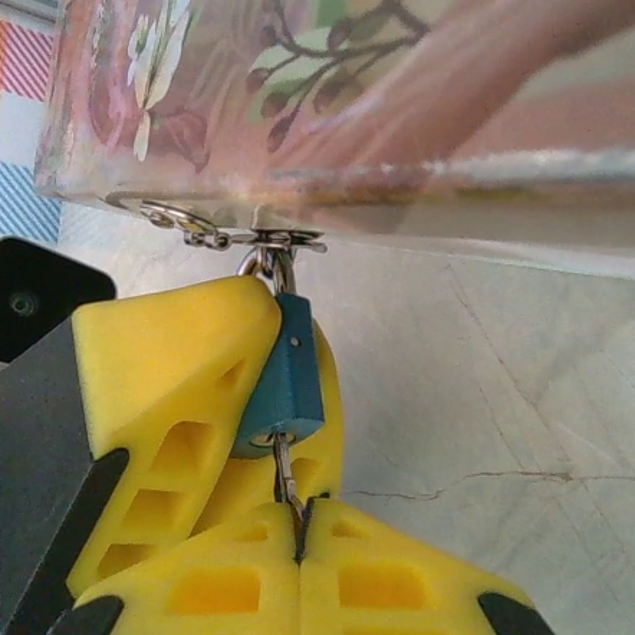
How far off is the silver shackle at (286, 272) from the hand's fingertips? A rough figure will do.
About 2 inches straight-line.
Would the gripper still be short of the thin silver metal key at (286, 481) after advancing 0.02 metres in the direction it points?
No.
